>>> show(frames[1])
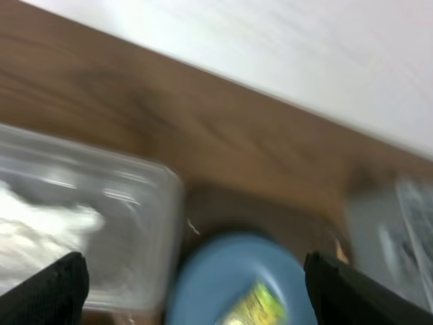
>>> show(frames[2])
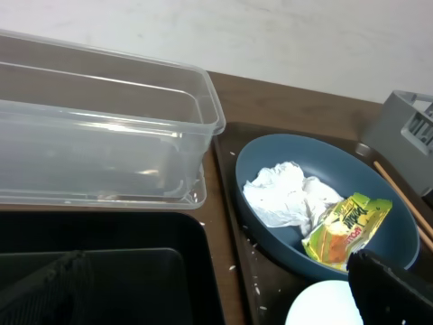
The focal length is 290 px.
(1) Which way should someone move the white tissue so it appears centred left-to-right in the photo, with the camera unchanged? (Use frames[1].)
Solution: Right.
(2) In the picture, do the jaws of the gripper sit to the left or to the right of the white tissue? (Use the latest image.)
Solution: Left.
